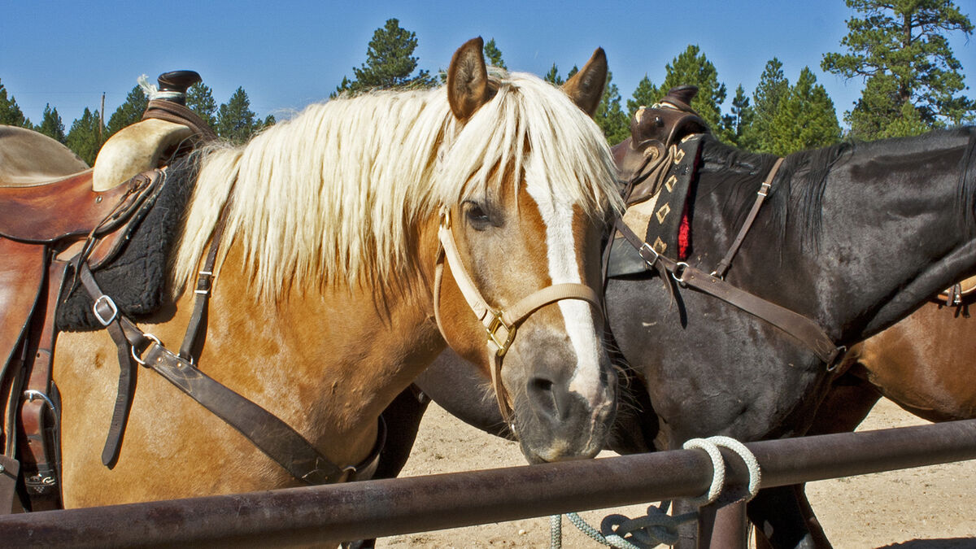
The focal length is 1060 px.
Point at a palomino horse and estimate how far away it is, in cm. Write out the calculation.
Position in the image: (370, 281)
Endpoints: (62, 445), (608, 159)
Size in pixels = sqrt((608 - 62)^2 + (445 - 159)^2) = 616 px
True size: about 100.0 cm
Depth = focal length * true size / size in pixels = 1060 * 100.0 / 616 = 172.1 cm
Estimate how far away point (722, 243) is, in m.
2.547
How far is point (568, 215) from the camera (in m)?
1.600
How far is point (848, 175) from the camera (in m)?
2.452
